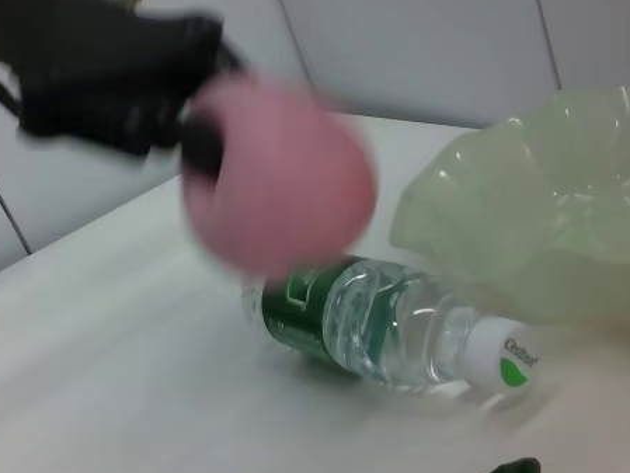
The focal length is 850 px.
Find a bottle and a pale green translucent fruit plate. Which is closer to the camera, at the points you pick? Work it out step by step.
Bottle: at (383, 320), depth ≈ 40.3 cm
Pale green translucent fruit plate: at (532, 211), depth ≈ 51.7 cm
Compare the depths: 40.3 < 51.7
Closer to the camera: bottle
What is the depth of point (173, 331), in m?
0.581
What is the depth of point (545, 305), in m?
0.397
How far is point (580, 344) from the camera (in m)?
0.407
